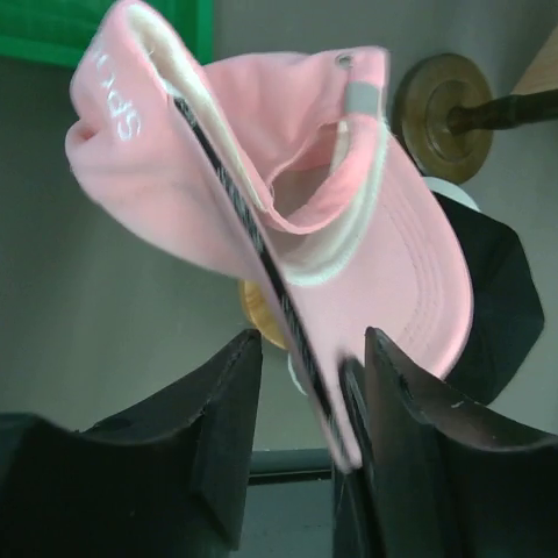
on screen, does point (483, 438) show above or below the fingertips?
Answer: Below.
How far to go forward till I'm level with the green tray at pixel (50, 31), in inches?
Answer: Approx. 11.4 inches.
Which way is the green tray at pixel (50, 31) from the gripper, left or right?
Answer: Left.
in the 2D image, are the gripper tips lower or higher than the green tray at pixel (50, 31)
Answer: Lower.
